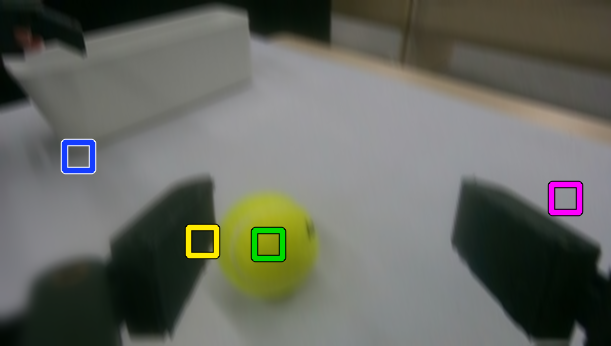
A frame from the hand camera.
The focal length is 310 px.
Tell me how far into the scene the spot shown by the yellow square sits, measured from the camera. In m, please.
0.083 m

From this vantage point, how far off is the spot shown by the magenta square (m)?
0.278 m

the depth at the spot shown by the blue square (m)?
0.355 m

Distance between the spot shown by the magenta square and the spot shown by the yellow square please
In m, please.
0.325 m

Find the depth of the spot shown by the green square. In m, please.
0.180 m

